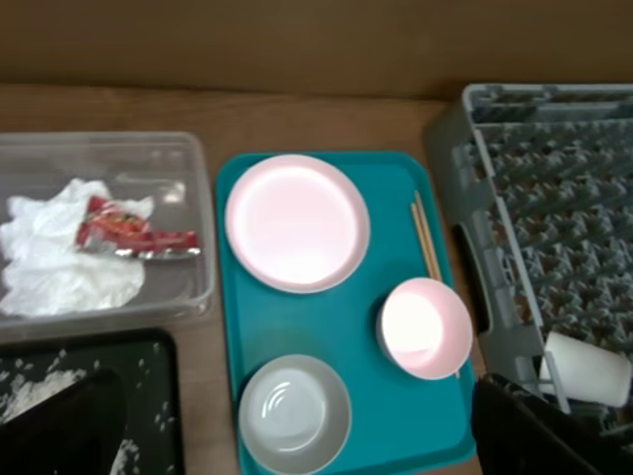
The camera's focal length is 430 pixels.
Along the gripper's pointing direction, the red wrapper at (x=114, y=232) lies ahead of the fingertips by 14in.
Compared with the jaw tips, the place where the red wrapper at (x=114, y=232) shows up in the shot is higher.
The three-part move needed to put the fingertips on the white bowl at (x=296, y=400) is 0in left, 12in down and 11in forward.
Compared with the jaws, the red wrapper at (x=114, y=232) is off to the left.
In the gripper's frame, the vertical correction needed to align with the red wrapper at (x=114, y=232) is 5in down.
